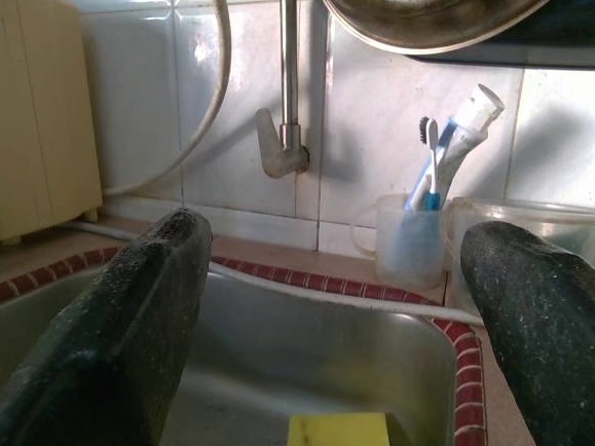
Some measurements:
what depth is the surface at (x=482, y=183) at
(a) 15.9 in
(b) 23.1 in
a
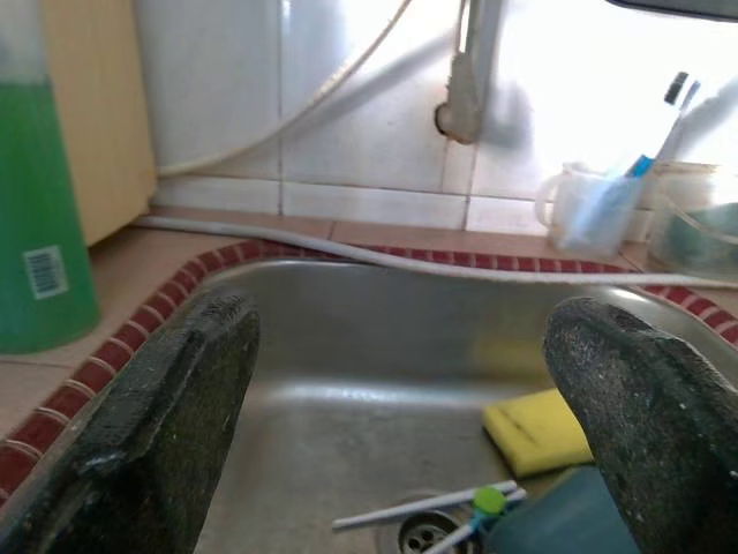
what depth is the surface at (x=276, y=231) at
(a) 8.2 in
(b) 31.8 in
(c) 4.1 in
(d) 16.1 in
d
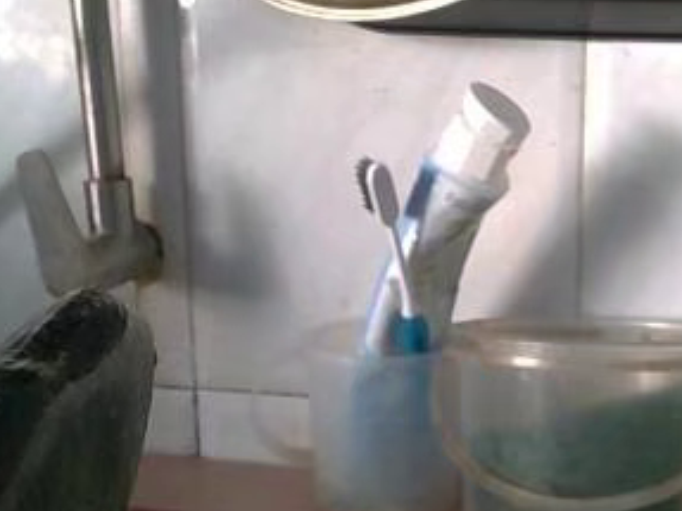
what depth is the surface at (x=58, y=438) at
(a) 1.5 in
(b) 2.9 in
b
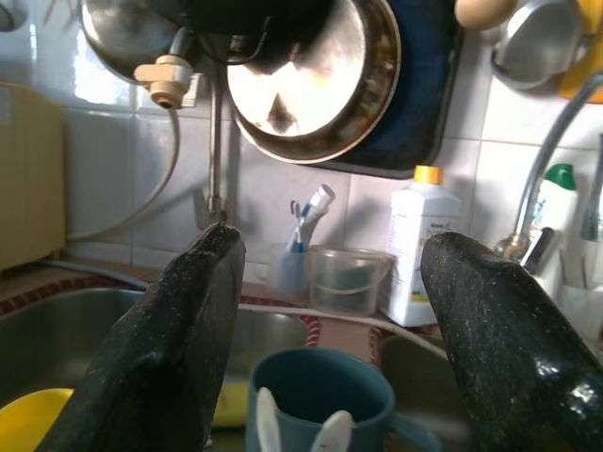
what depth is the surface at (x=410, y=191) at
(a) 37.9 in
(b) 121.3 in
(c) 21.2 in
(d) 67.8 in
c
